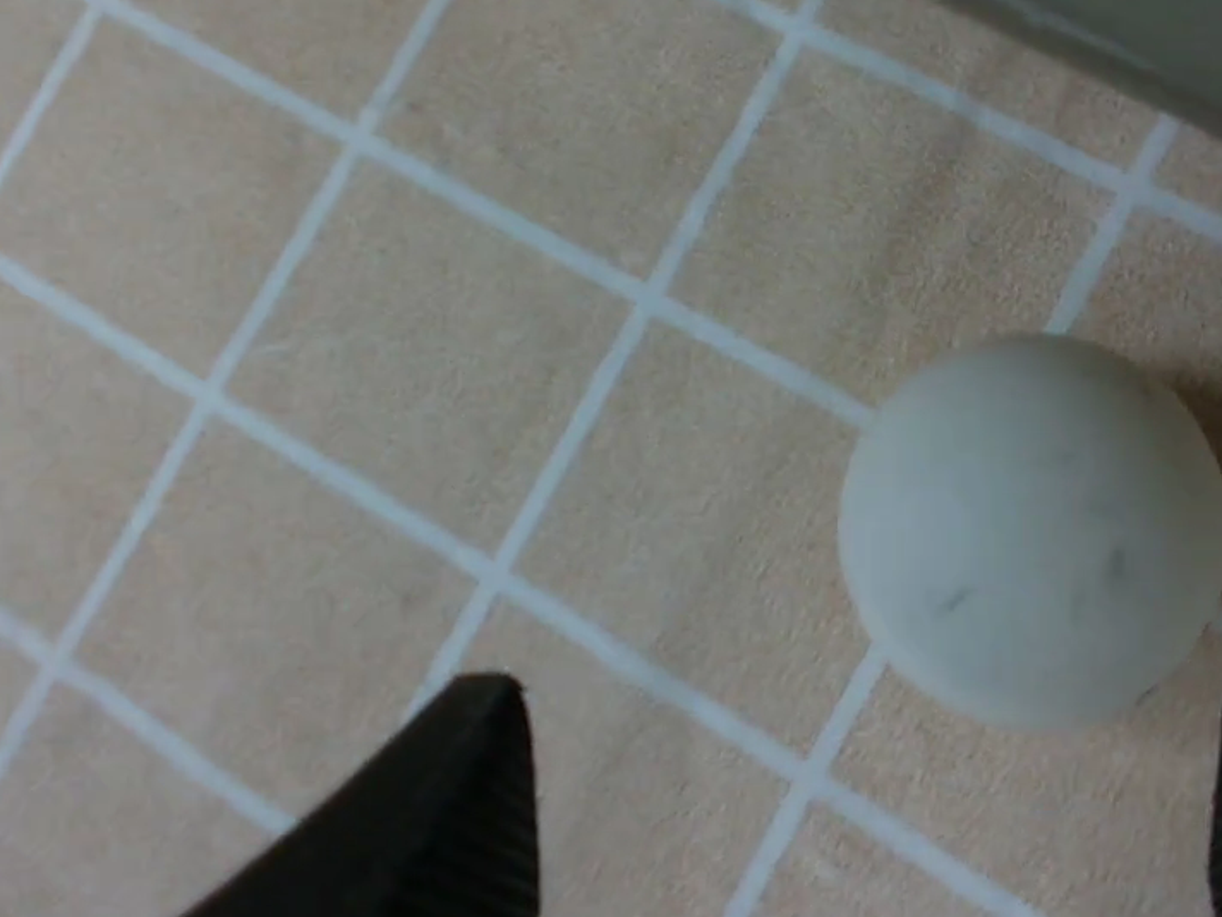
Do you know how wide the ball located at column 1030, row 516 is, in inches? The real-world width of the ball located at column 1030, row 516 is close to 1.5 inches.
